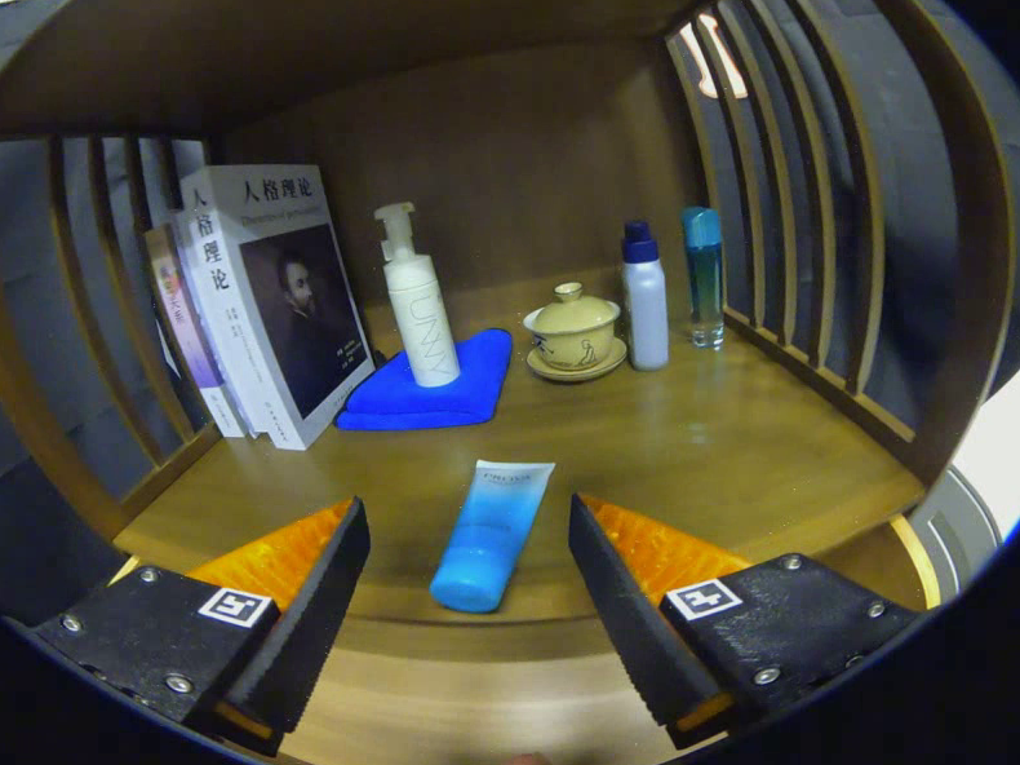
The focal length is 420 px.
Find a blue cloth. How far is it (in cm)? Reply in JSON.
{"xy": [389, 407], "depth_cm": 33.1}
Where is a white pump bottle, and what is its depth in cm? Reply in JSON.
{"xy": [412, 281], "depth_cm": 34.3}
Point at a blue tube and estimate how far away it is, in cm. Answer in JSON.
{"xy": [480, 558], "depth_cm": 15.1}
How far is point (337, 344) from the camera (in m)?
0.392
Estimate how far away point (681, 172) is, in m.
0.371
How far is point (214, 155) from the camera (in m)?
0.406
